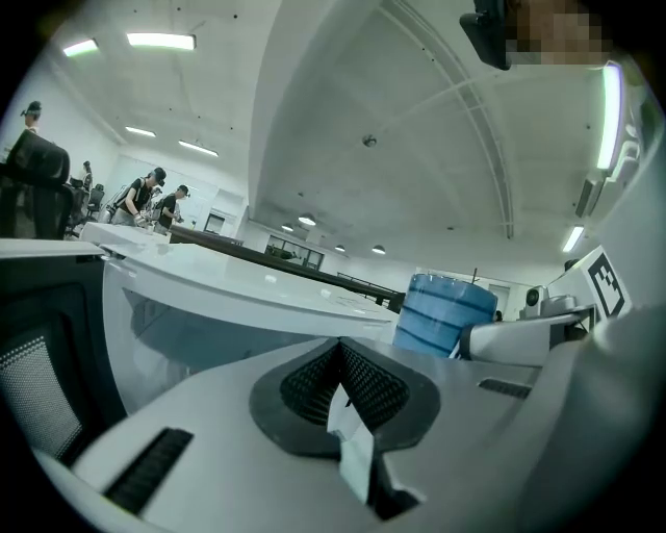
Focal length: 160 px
Q1. is the point at 376,357 more distant from the lens than the point at 232,299
A1. no

Q2. is the point at 379,395 more distant from the lens than the point at 456,166
A2. no

Q3. is the point at 256,308 more distant from the lens than the point at 325,169
A3. no

Q4. What depth does the camera see the point at 187,271 at? Report lengths in inches.
A4. 4.4 in

Q5. Measure the point at 456,166 to the point at 187,271, straight line. Report lengths in inches.
A5. 140.5 in

